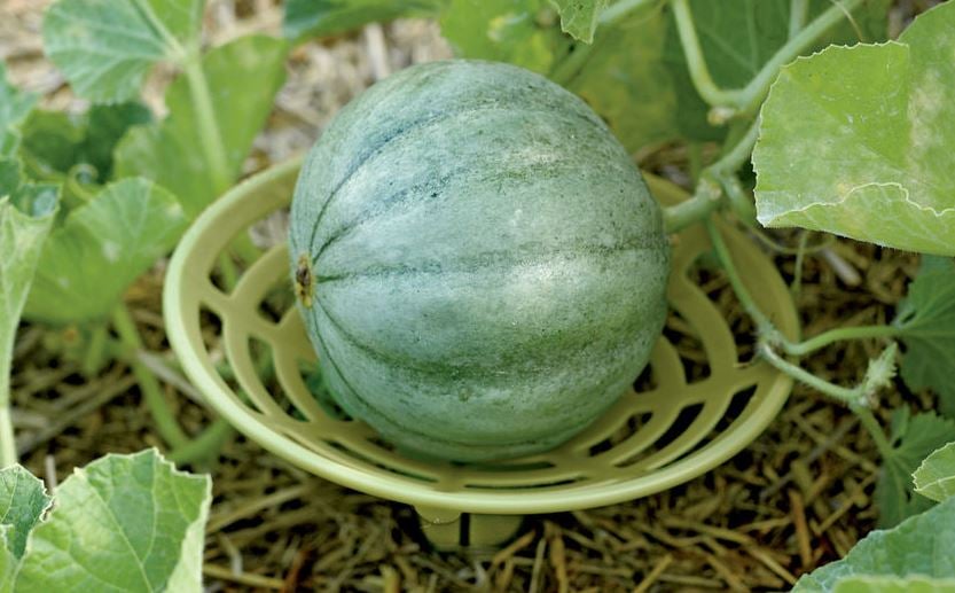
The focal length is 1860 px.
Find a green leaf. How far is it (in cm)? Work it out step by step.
Position in the image: (235, 121)
Edge pixels: (155, 180), (281, 40)
Apparent size = sqrt((281 - 155)^2 + (180 - 40)^2) = 188 px
Real size ≈ 7.9 cm
Distance from the camera = focal length * real size / apparent size = 1860 * 7.9 / 188 = 78.2 cm
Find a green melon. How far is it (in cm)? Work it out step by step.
Position in the image: (476, 263)
Edge pixels: (411, 70), (541, 449)
Apparent size = sqrt((541 - 411)^2 + (449 - 70)^2) = 401 px
Real size ≈ 13.5 cm
Distance from the camera = focal length * real size / apparent size = 1860 * 13.5 / 401 = 62.6 cm
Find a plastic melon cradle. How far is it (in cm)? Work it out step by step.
Position in the image: (453, 490)
Edge pixels: (173, 348), (765, 426)
Apparent size = sqrt((765 - 173)^2 + (426 - 348)^2) = 597 px
Real size ≈ 22.4 cm
Distance from the camera = focal length * real size / apparent size = 1860 * 22.4 / 597 = 69.8 cm
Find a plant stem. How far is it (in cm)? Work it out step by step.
Position in the image: (148, 381)
Edge pixels: (116, 307), (177, 447)
Apparent size = sqrt((177 - 116)^2 + (447 - 307)^2) = 153 px
Real size ≈ 6.4 cm
Distance from the camera = focal length * real size / apparent size = 1860 * 6.4 / 153 = 77.8 cm
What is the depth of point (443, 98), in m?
0.64
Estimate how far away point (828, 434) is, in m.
0.75
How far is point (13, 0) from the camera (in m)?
0.95
